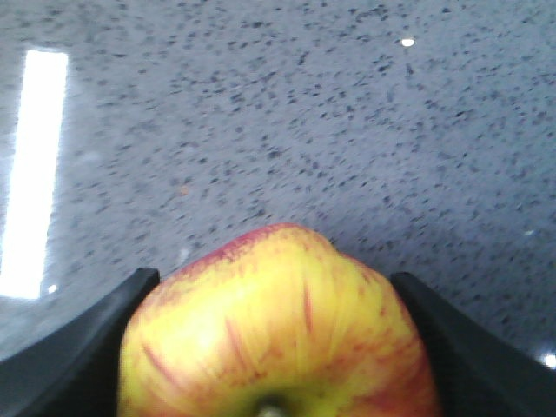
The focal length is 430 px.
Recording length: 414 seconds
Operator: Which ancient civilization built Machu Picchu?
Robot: Machu Picchu was built by the Inca in the 15th century.
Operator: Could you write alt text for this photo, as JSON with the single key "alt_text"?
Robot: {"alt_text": "Close-up of a yellow and red fruit in front of a dark, speckled, shiny surface with a bright streak of reflected light."}
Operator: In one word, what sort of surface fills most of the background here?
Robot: Countertop
Operator: Camera-wise, pixel 135,178 or the apple near 278,334, which is closer?
Robot: The apple near 278,334
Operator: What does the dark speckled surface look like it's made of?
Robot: It looks like polished granite or a similar speckled stone.
Operator: Please compute the straight-line distance between pixel 430,120 and the apple near 278,334. (in centimetres) Roughly is fine. Write numbers in words.
Robot: Twelve centimetres
Operator: Need to know how much deeper pixel 45,14 is than pixel 183,391. (in centimetres) Roughly is fine. Write numbers in words.
Robot: Nine centimetres
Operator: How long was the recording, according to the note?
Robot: 414 seconds
